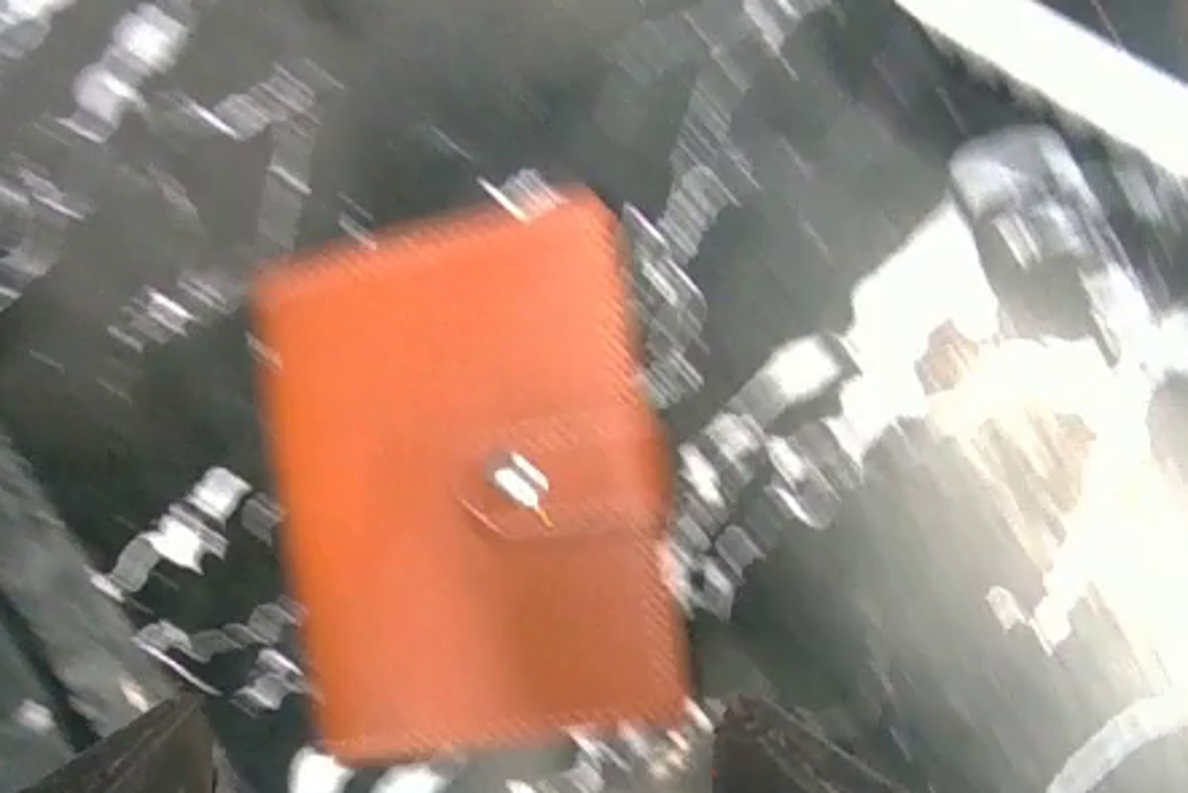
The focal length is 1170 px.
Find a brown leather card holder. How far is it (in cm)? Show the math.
Position in the image: (460, 420)
Endpoints: (434, 223), (509, 744)
Size in the image = √((509 − 434)² + (744 − 223)²) = 526 px
Real size ≈ 10.6 cm
Depth = focal length × real size ÷ size in the image = 1170 × 10.6 ÷ 526 = 23.6 cm
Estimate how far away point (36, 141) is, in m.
0.284
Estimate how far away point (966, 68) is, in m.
0.219
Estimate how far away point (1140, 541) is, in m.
0.212
